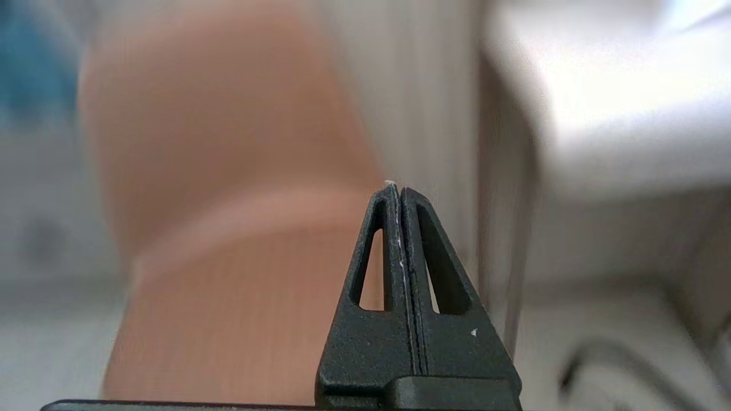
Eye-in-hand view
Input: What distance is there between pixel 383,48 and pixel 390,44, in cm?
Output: 1.4
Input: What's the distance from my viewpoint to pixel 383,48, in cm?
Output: 62.6
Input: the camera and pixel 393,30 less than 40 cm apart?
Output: No.
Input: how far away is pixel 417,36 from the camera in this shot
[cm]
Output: 61.2
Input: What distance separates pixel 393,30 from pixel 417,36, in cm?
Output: 4.1
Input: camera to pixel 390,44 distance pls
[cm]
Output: 62.1
